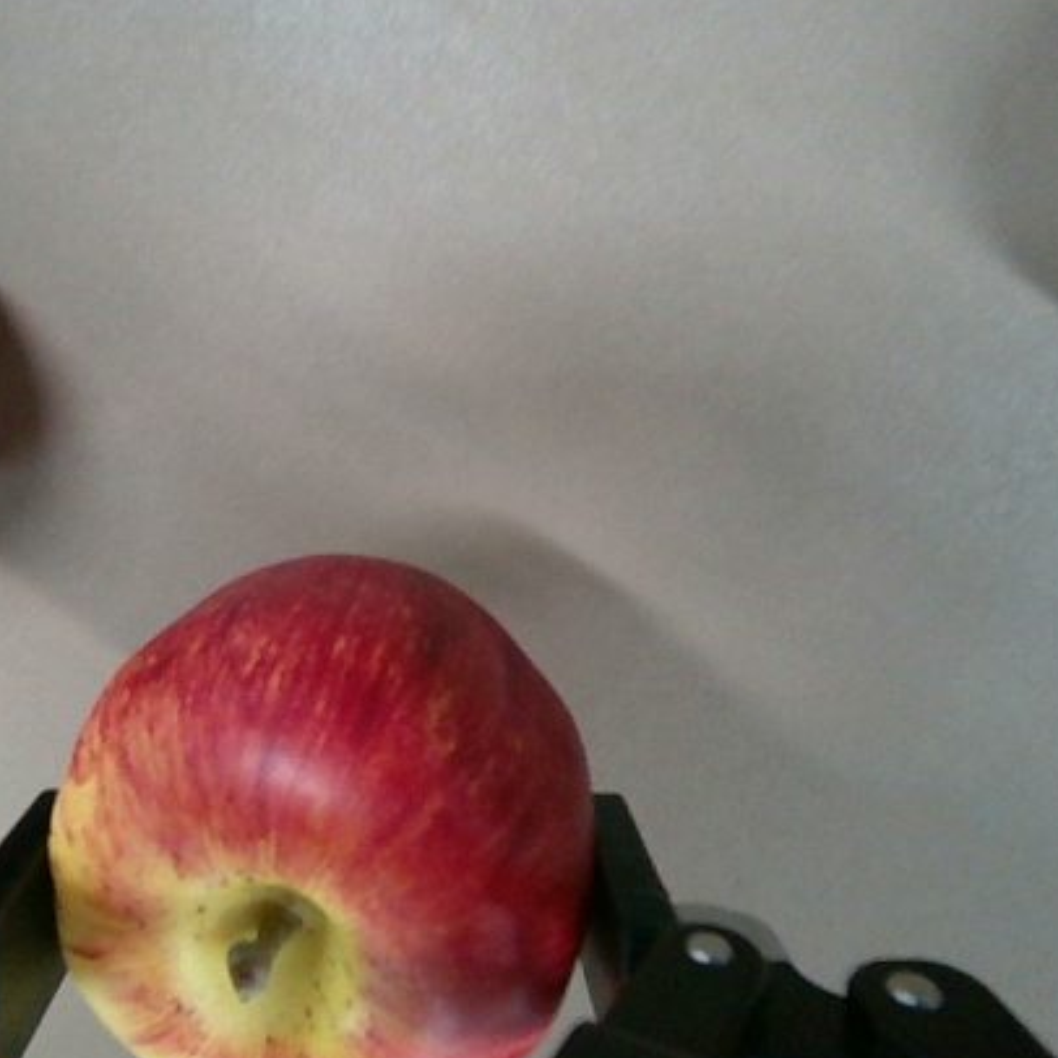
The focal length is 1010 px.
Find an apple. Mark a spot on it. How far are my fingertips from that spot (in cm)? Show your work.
Where the fingertips would meet: pixel (330, 864), depth ≈ 16.4 cm
Apple: pixel (324, 811), depth ≈ 11.4 cm
Forward = object depth - fingertip depth = 11.4 - 16.4 = -5.0 cm
Right of the fingertips ≈ 0.3 cm
Down from the fingertips ≈ -2.5 cm
Straight-line distance = sqrt(forward^2 + right^2 + down^2) = sqrt((-5.0)^2 + 0.3^2 + (-2.5)^2) = 5.6 cm
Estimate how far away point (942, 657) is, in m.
0.189
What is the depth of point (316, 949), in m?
0.121
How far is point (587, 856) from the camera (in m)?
0.128
